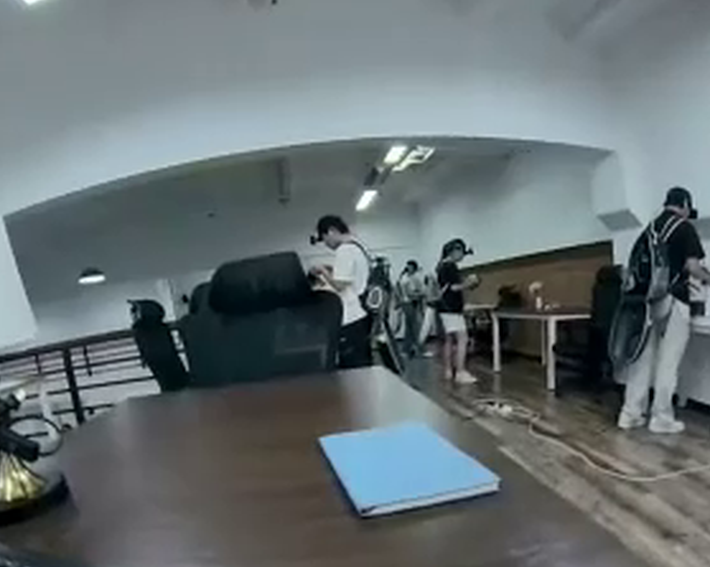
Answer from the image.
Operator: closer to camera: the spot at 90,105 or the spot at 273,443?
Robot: spot at 273,443
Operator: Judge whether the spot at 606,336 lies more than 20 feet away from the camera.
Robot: nope
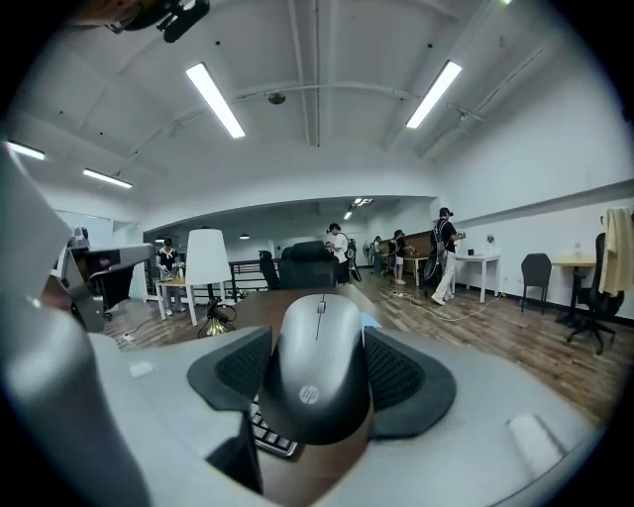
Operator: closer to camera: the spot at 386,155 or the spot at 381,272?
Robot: spot at 386,155
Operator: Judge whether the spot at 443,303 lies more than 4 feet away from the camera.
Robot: yep
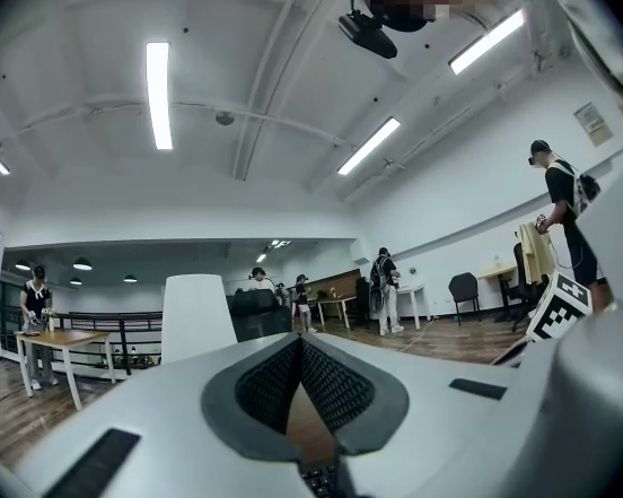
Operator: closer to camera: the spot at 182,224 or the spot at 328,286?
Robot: spot at 182,224
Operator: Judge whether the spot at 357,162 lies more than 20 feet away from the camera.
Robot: nope
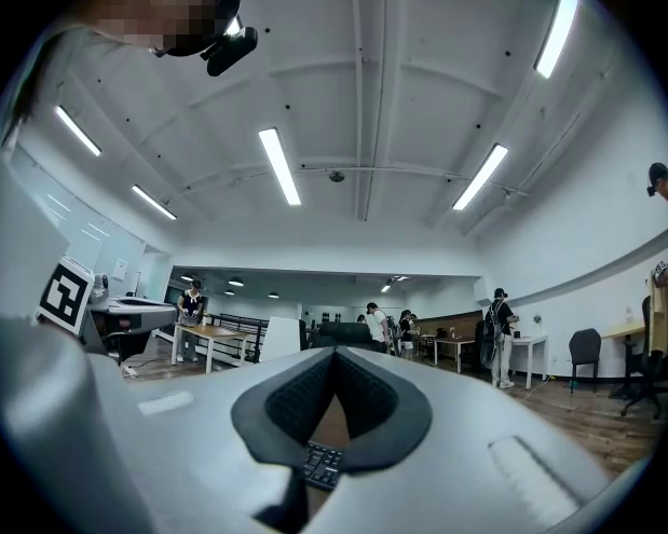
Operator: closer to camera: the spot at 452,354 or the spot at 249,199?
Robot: spot at 249,199
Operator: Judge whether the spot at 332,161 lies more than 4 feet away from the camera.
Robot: yep
